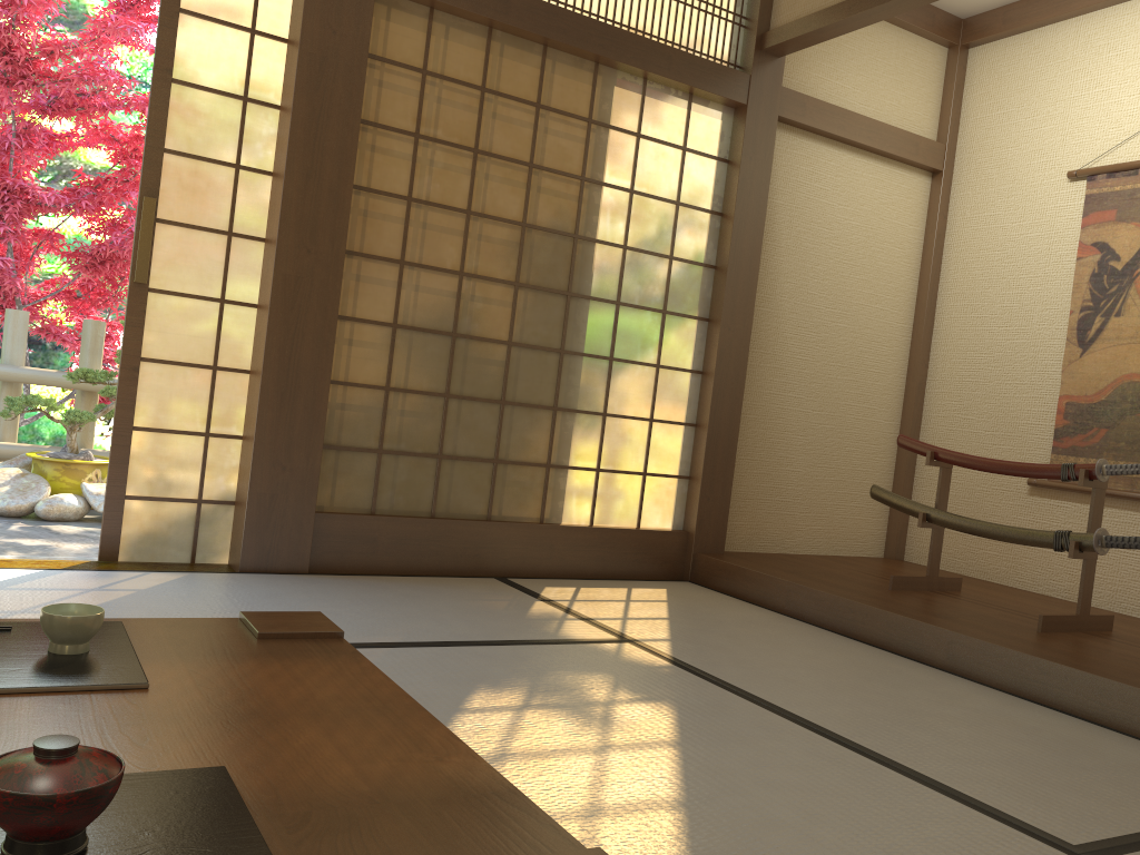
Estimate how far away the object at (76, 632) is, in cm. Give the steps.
Edge pixels: (39, 620), (104, 620)
True span ≈ 8.2 cm
Span in pixels = 104 − 39 = 65 px
Focal length ≈ 990 px
Depth = focal length × true span ÷ span in pixels = 990 × 8.2 ÷ 65 = 124.9 cm
